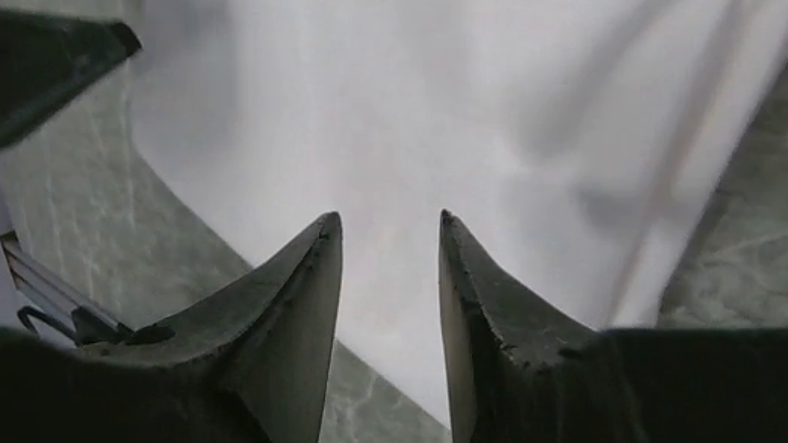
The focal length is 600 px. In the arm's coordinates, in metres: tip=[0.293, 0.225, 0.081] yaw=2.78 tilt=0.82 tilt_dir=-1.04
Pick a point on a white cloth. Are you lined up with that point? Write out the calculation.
White cloth: at (521, 14)
Spot straight below the gripper: (509, 159)
Gap right in the image ≈ 0.002 m
Gap up in the image ≈ 0.047 m
Image right, in the arm's axes = (cos(yaw), sin(yaw)) = (cos(2.78), sin(2.78)) = (-0.935, 0.354)
Image up, in the arm's axes = (-sin(yaw), cos(yaw)) = (-0.354, -0.935)
Move = gap right × image right + gap up × image up = 0.002 × (-0.935, 0.354) + 0.047 × (-0.354, -0.935) = (-0.019, -0.043) m
New position = tip + move = (0.293, 0.225) + (-0.019, -0.043) = (0.274, 0.182) m
Length of the move = √((-0.019)² + (-0.043)²) = 0.047 m
Lined up (within 0.02 m)? 0.047 ≥ 0.02, so no
